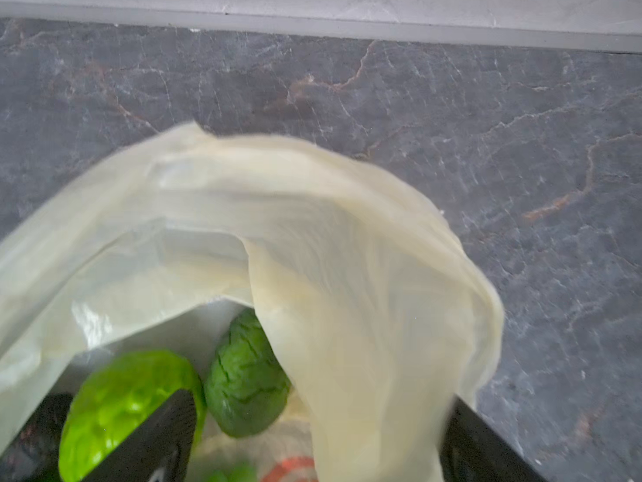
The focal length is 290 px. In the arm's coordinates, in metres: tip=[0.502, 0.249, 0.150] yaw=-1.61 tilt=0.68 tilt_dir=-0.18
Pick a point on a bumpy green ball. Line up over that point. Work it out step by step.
Bumpy green ball: pixel (247, 383)
Spot straight below the gripper: (293, 343)
Gap right in the image: about -0.029 m
Gap up in the image: about -0.014 m
Image right, in the arm's axes = (cos(yaw), sin(yaw)) = (cos(-1.61), sin(-1.61)) = (-0.039, -0.999)
Image up, in the arm's axes = (-sin(yaw), cos(yaw)) = (0.999, -0.039)
Move = gap right * image right + gap up * image up = -0.029 * (-0.039, -0.999) + (-0.014) * (0.999, -0.039) = (-0.013, 0.030) m
New position = tip + move = (0.502, 0.249) + (-0.013, 0.030) = (0.489, 0.279) m
Distance to move = sqrt((-0.013)^2 + 0.030^2) = 0.033 m
Lined up before moving (within 0.02 m)? 0.033 >= 0.02, so no
